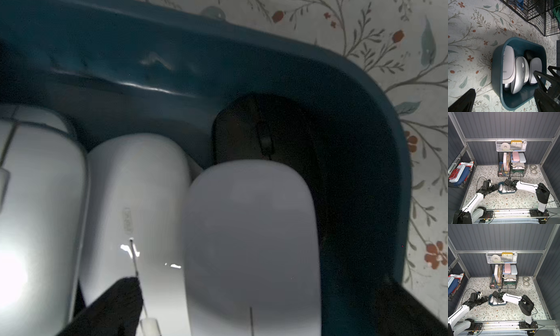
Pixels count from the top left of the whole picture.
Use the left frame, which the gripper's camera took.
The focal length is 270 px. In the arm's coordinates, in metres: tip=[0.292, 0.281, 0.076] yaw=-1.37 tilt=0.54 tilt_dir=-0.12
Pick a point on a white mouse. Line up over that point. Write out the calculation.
White mouse: pixel (254, 237)
Where the gripper would land: (255, 273)
Offset right in the picture ≈ 0.000 m
Offset up in the picture ≈ 0.014 m
Picture right, in the arm's axes = (cos(yaw), sin(yaw)) = (cos(-1.37), sin(-1.37)) = (0.199, -0.980)
Picture up, in the arm's axes = (-sin(yaw), cos(yaw)) = (0.980, 0.199)
Move = offset right * picture right + offset up * picture up = 0.000 * (0.199, -0.980) + 0.014 * (0.980, 0.199) = (0.014, 0.003) m
Goal = tip + move = (0.292, 0.281) + (0.014, 0.003) = (0.306, 0.284) m
Distance to move = sqrt(0.014^2 + 0.003^2) = 0.014 m
Lined up before the move (within 0.02 m)? 0.014 < 0.02, so yes
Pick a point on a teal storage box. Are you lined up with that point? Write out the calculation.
Teal storage box: pixel (145, 40)
Where the gripper would land: (255, 273)
Offset right in the picture ≈ -0.046 m
Offset up in the picture ≈ 0.090 m
Picture right, in the arm's axes = (cos(yaw), sin(yaw)) = (cos(-1.37), sin(-1.37)) = (0.199, -0.980)
Picture up, in the arm's axes = (-sin(yaw), cos(yaw)) = (0.980, 0.199)
Move = offset right * picture right + offset up * picture up = -0.046 * (0.199, -0.980) + 0.090 * (0.980, 0.199) = (0.079, 0.063) m
Goal = tip + move = (0.292, 0.281) + (0.079, 0.063) = (0.371, 0.344) m
Distance to move = sqrt(0.079^2 + 0.063^2) = 0.101 m
Lined up (within 0.02 m)? 0.101 >= 0.02, so no
